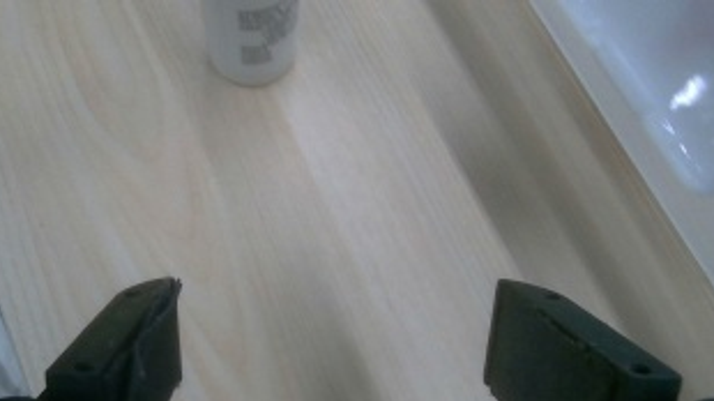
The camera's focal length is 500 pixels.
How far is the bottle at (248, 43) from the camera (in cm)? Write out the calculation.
Actual span ≈ 2.9 cm
Opposite edges: (208, 43), (293, 43)
Span in pixels = 293 - 208 = 85 px
Distance from the camera = focal length · actual span / span in pixels = 500 · 2.9 / 85 = 17.1 cm
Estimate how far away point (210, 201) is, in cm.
16.8
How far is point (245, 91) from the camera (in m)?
0.176
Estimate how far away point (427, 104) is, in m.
0.177
